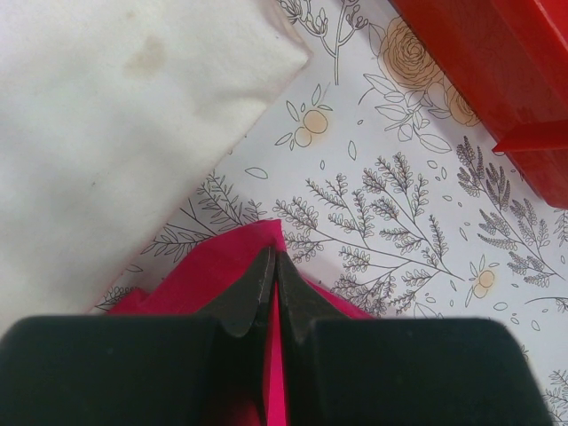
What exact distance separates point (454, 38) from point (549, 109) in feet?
0.17

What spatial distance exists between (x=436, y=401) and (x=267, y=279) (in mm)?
81

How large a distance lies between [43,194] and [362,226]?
14.4cm

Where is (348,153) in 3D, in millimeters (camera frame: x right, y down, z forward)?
(37, -33, 180)

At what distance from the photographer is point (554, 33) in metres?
0.11

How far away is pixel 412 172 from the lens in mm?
188

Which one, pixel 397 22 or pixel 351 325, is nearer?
pixel 351 325

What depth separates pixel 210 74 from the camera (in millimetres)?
120

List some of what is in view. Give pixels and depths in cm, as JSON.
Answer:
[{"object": "cream t-shirt", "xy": [107, 133], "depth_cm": 12.3}]

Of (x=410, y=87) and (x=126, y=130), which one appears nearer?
(x=126, y=130)

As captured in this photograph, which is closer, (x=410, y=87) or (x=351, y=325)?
(x=351, y=325)

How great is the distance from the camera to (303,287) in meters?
0.10

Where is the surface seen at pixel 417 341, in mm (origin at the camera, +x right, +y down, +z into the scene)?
(13, 12, 32)

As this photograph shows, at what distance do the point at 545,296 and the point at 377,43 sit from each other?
185 millimetres

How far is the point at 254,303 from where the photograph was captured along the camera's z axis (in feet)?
0.29

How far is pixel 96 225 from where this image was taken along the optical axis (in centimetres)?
12.7

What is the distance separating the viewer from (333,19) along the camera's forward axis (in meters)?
0.17

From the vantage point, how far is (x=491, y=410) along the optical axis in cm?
2.9
